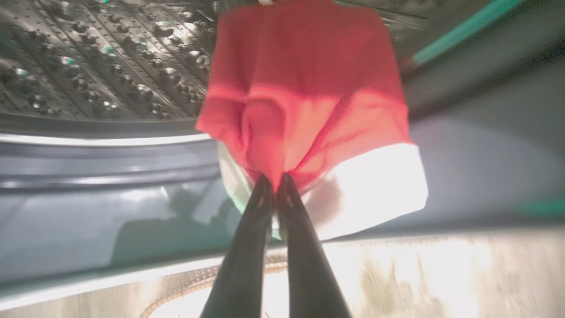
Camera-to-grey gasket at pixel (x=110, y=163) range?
roughly 140 mm

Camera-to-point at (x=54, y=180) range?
roughly 130 mm

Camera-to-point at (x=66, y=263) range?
roughly 121 mm

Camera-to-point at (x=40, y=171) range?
roughly 129 mm

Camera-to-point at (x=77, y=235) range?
roughly 127 mm

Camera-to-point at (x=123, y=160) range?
roughly 142 mm

